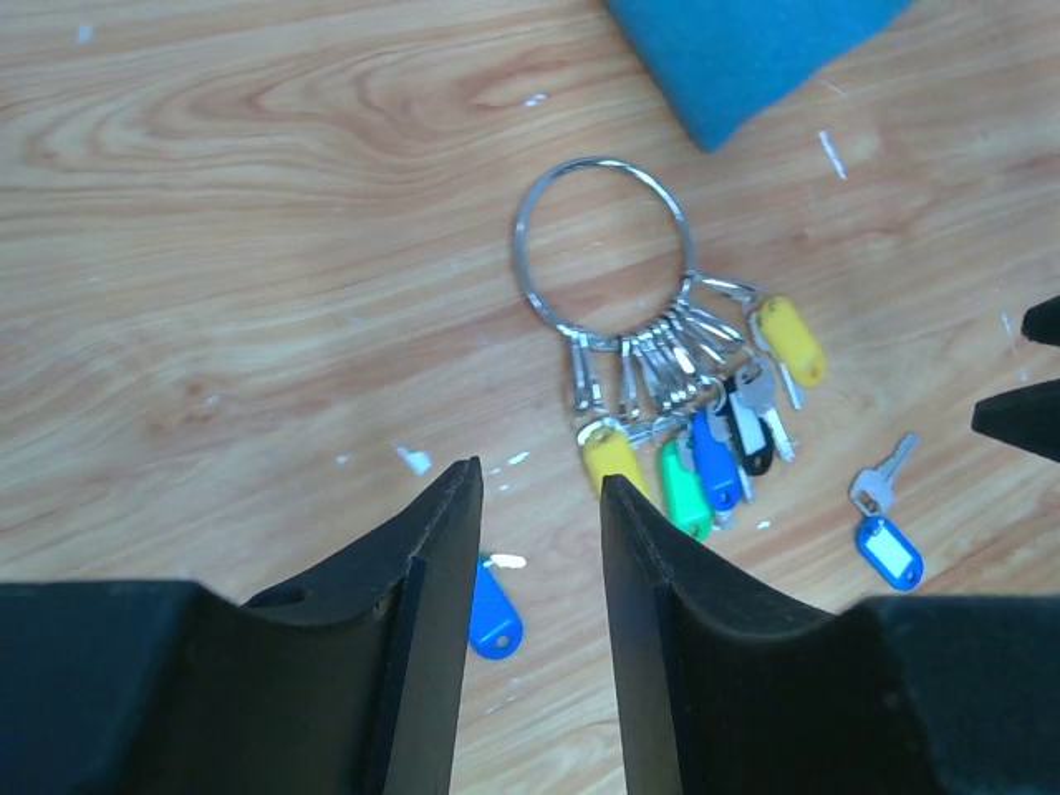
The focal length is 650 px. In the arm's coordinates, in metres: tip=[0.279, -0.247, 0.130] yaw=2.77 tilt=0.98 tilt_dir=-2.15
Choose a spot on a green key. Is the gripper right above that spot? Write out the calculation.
Green key: pixel (689, 512)
Where the gripper would land: (453, 469)
Gap right in the picture: about 0.106 m
Gap up in the picture: about -0.018 m
Picture right, in the arm's axes = (cos(yaw), sin(yaw)) = (cos(2.77), sin(2.77)) = (-0.932, 0.363)
Picture up, in the arm's axes = (-sin(yaw), cos(yaw)) = (-0.363, -0.932)
Move = gap right * picture right + gap up * picture up = 0.106 * (-0.932, 0.363) + (-0.018) * (-0.363, -0.932) = (-0.092, 0.055) m
Goal = tip + move = (0.279, -0.247) + (-0.092, 0.055) = (0.187, -0.192) m
Length of the move = sqrt((-0.092)^2 + 0.055^2) = 0.107 m
Lined up (within 0.02 m)? 0.107 >= 0.02, so no
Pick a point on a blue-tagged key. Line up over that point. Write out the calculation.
Blue-tagged key: pixel (881, 542)
Where the gripper would land: (453, 469)
Gap right in the picture: about 0.217 m
Gap up in the picture: about -0.034 m
Picture right, in the arm's axes = (cos(yaw), sin(yaw)) = (cos(2.77), sin(2.77)) = (-0.932, 0.363)
Picture up, in the arm's axes = (-sin(yaw), cos(yaw)) = (-0.363, -0.932)
Move = gap right * picture right + gap up * picture up = 0.217 * (-0.932, 0.363) + (-0.034) * (-0.363, -0.932) = (-0.190, 0.110) m
Goal = tip + move = (0.279, -0.247) + (-0.190, 0.110) = (0.089, -0.137) m
Length of the move = sqrt((-0.190)^2 + 0.110^2) = 0.220 m
Already lined up (within 0.02 m)? 0.220 >= 0.02, so no
